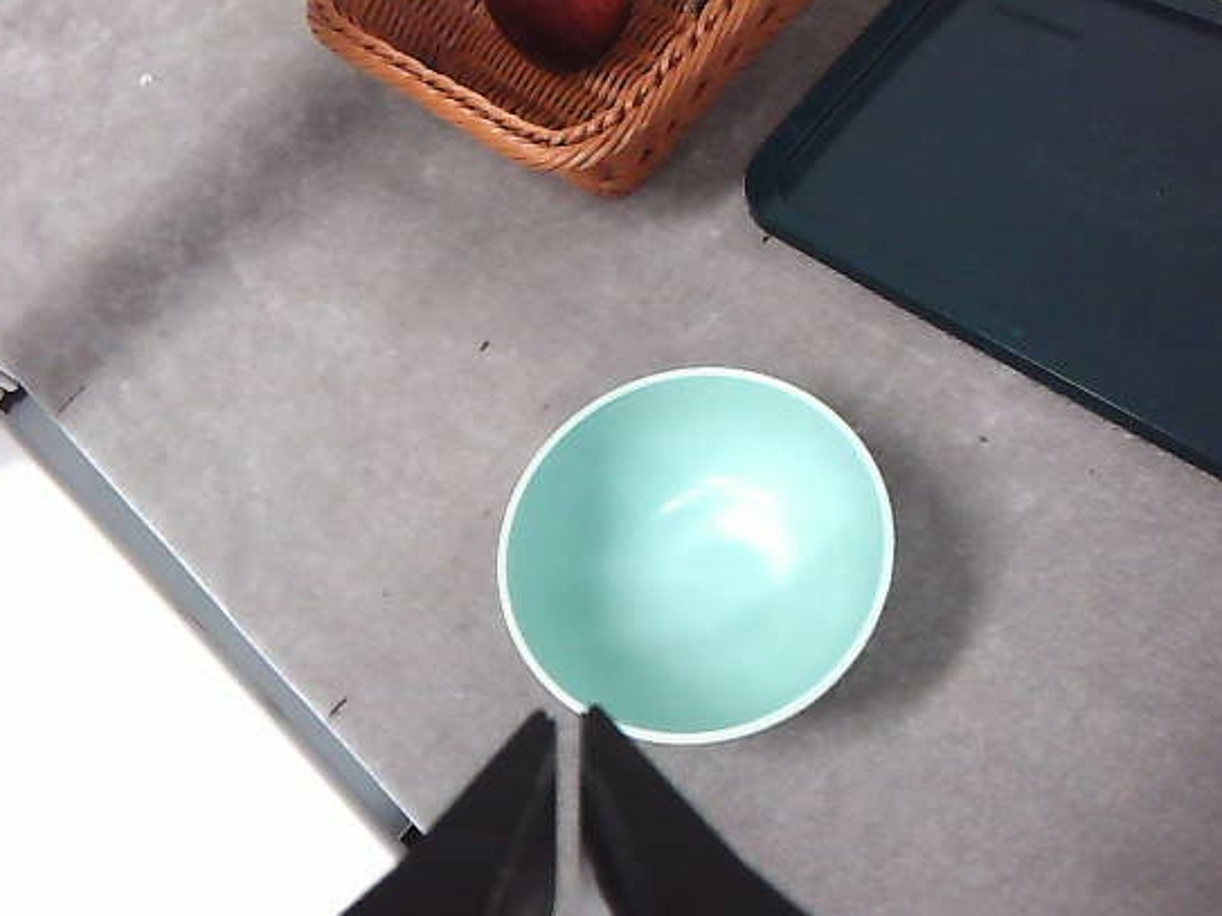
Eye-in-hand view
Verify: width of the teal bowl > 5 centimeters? Yes
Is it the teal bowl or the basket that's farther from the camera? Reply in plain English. The basket is further away.
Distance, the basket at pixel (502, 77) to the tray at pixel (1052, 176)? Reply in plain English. Looks like 24.4 centimeters.
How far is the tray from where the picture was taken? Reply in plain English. It's roughly 37.3 centimeters from the lens.
